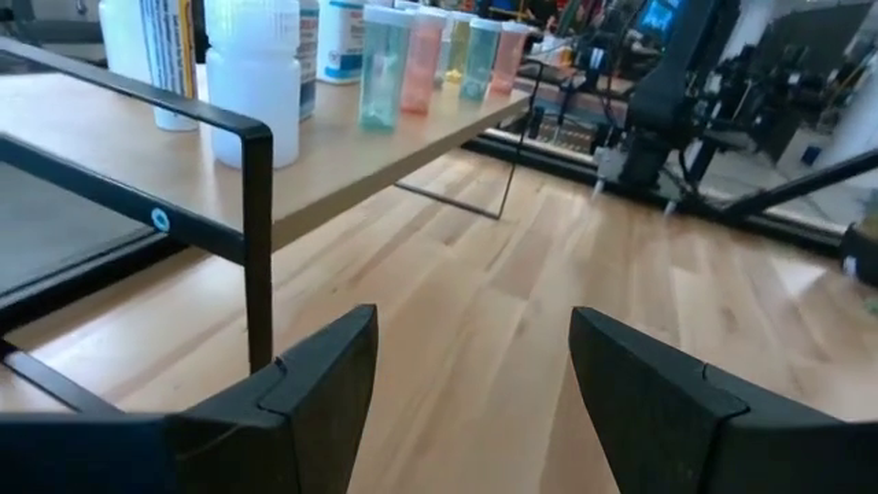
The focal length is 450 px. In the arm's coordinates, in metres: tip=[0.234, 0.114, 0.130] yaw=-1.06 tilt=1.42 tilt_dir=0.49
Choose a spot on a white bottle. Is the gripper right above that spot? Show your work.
White bottle: at (254, 70)
Where the gripper would land: below the picture
Error right in the picture ≈ -0.084 m
Error up in the picture ≈ 0.079 m
Picture right, in the arm's axes = (cos(yaw), sin(yaw)) = (cos(-1.06), sin(-1.06)) = (0.489, -0.872)
Picture up, in the arm's axes = (-sin(yaw), cos(yaw)) = (0.872, 0.489)
Move = error right × picture right + error up × picture up = -0.084 × (0.489, -0.872) + 0.079 × (0.872, 0.489) = (0.028, 0.112) m
New position = tip + move = (0.234, 0.114) + (0.028, 0.112) = (0.262, 0.226) m
Length of the move = √(0.028² + 0.112²) = 0.115 m
Lined up (within 0.02 m)? 0.115 ≥ 0.02, so no
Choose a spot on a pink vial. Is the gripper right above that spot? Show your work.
Pink vial: at (425, 41)
Where the gripper would land: below the picture
Error right in the picture ≈ -0.030 m
Error up in the picture ≈ 0.217 m
Picture right, in the arm's axes = (cos(yaw), sin(yaw)) = (cos(-1.06), sin(-1.06)) = (0.489, -0.872)
Picture up, in the arm's axes = (-sin(yaw), cos(yaw)) = (0.872, 0.489)
Move = error right × picture right + error up × picture up = -0.030 × (0.489, -0.872) + 0.217 × (0.872, 0.489) = (0.175, 0.132) m
New position = tip + move = (0.234, 0.114) + (0.175, 0.132) = (0.409, 0.246) m
Length of the move = √(0.175² + 0.132²) = 0.219 m
Lined up (within 0.02 m)? 0.219 ≥ 0.02, so no
